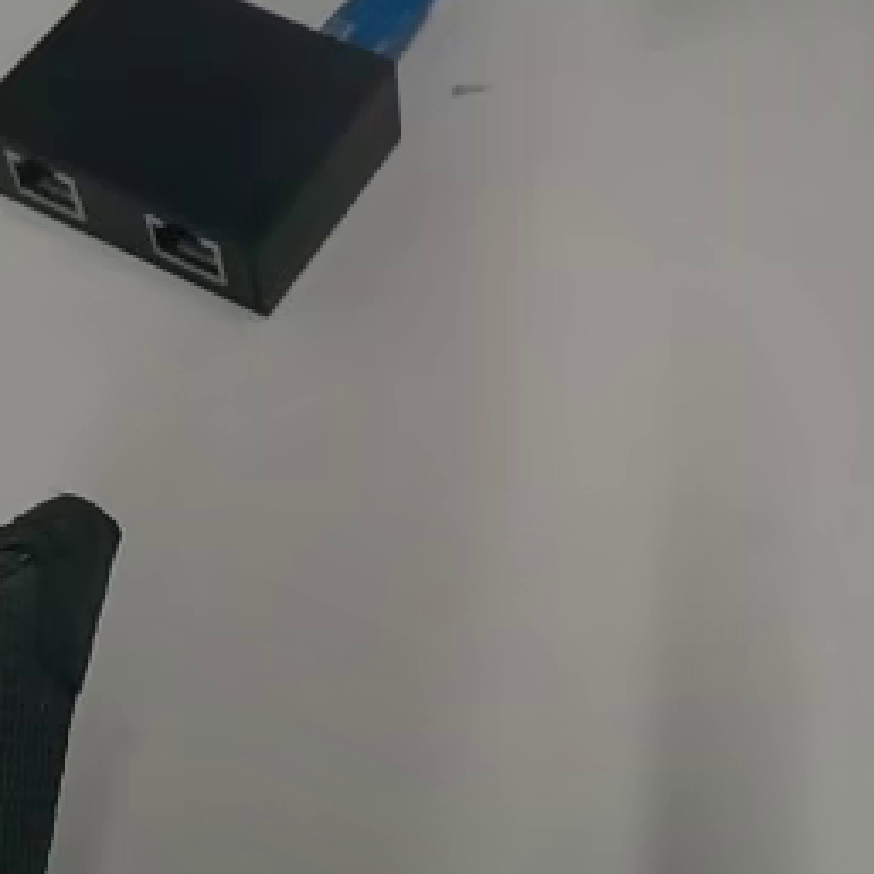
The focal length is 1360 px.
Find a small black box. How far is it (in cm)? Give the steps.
Pixel: (178, 124)
Endpoints: (35, 52), (352, 199)
Apparent size = sqrt((352 - 35)^2 + (199 - 52)^2) = 349 px
Actual size ≈ 5.6 cm
Depth = focal length * actual size / apparent size = 1360 * 5.6 / 349 = 21.8 cm
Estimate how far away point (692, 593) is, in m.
0.189
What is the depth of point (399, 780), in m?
0.175
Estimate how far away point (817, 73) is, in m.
0.236
